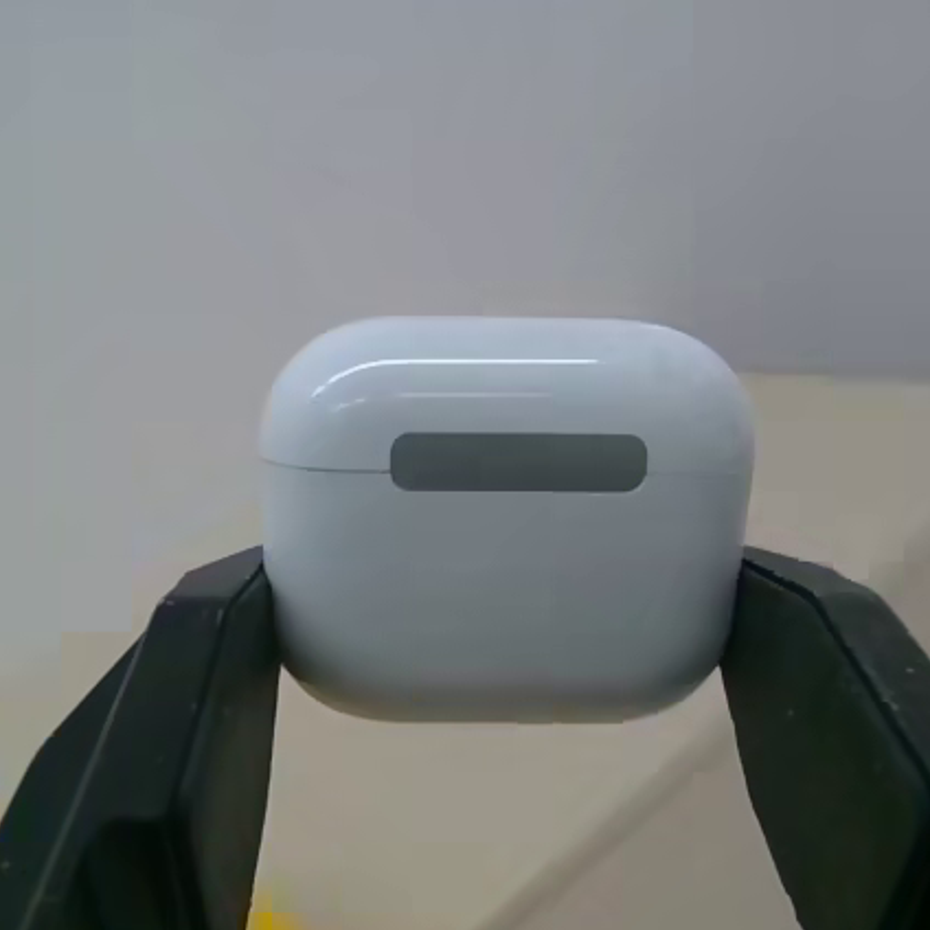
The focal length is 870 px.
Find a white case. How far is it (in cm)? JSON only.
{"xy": [507, 498], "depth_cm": 8.4}
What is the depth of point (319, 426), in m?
0.083
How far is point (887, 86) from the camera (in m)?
0.817
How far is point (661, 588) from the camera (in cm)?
8.5
